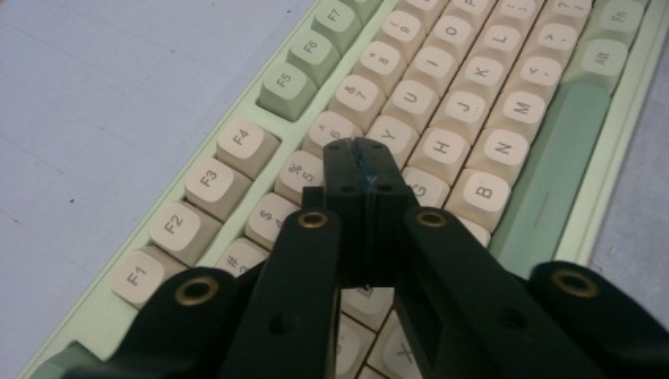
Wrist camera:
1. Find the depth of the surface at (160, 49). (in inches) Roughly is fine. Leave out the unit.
8
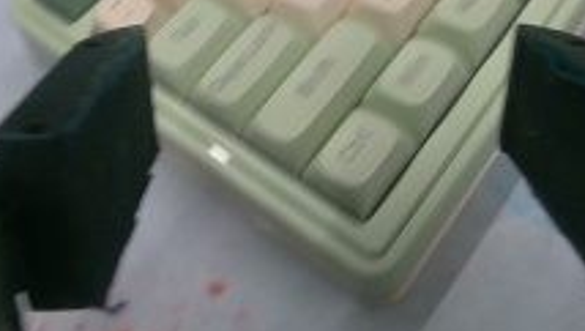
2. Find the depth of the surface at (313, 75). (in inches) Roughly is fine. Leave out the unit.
6
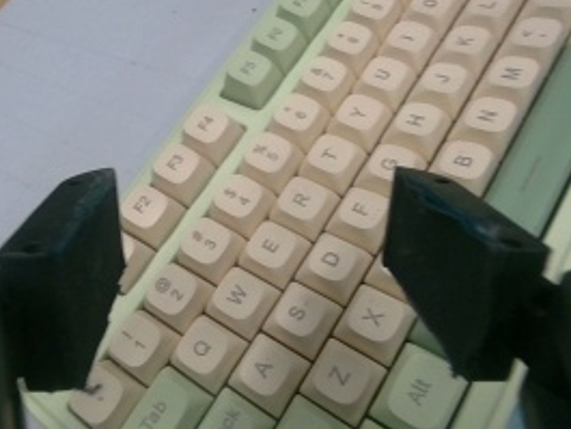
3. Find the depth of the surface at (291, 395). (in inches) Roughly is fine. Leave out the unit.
5
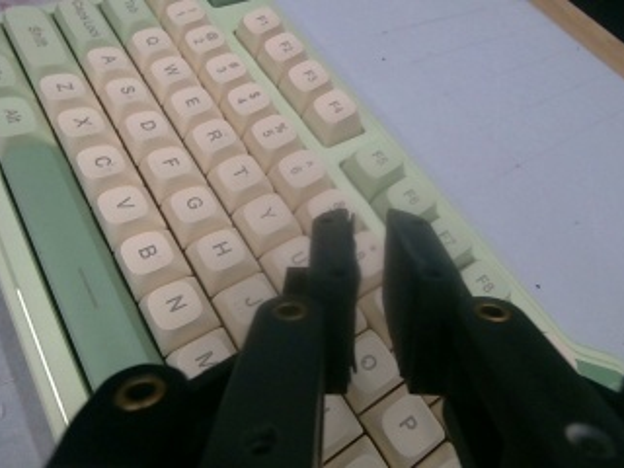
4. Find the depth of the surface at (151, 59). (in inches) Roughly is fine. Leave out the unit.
7
